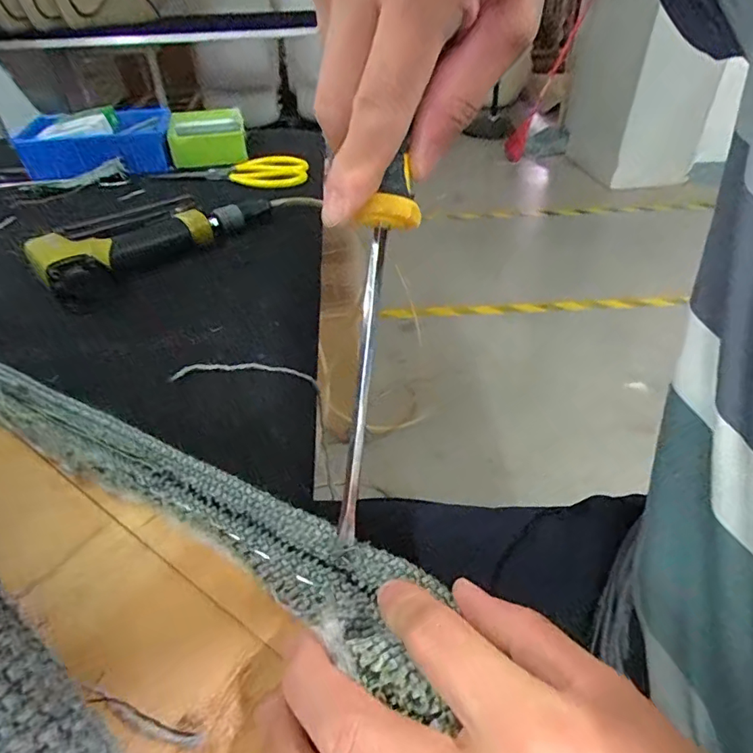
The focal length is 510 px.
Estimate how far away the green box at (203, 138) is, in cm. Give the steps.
Opposite edges: (167, 138), (246, 138)
Actual size ≈ 12.3 cm
Size in the image = 246 - 167 = 79 px
Distance = focal length * actual size / size in the image = 510 * 12.3 / 79 = 79.4 cm
